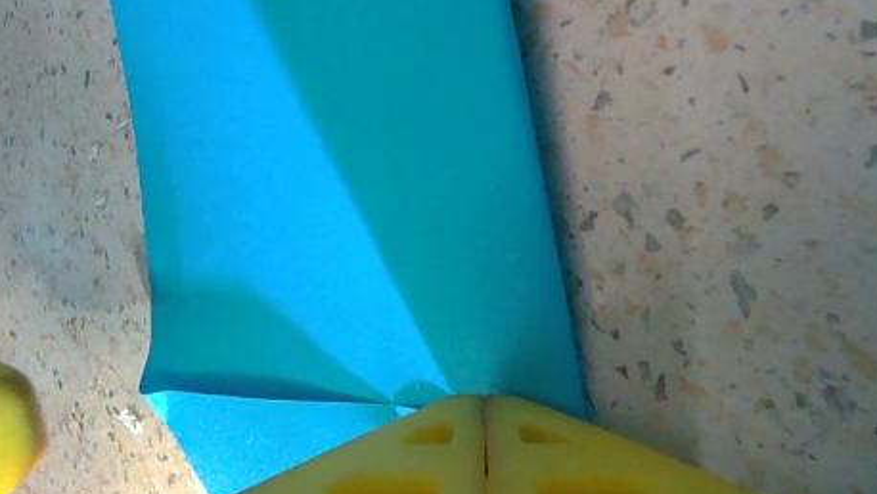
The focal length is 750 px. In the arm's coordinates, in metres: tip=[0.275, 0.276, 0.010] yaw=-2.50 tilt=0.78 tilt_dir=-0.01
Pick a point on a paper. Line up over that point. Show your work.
Paper: pixel (322, 112)
Where the gripper would land: (502, 428)
Gap right in the image: about -0.032 m
Gap up in the image: about 0.041 m
Image right, in the arm's axes = (cos(yaw), sin(yaw)) = (cos(-2.50), sin(-2.50)) = (-0.801, -0.598)
Image up, in the arm's axes = (-sin(yaw), cos(yaw)) = (0.598, -0.801)
Move = gap right * image right + gap up * image up = -0.032 * (-0.801, -0.598) + 0.041 * (0.598, -0.801) = (0.050, -0.014) m
New position = tip + move = (0.275, 0.276) + (0.050, -0.014) = (0.325, 0.262) m
Distance to move = sqrt(0.050^2 + (-0.014)^2) = 0.052 m
Already lined up (within 0.02 m)? 0.052 >= 0.02, so no
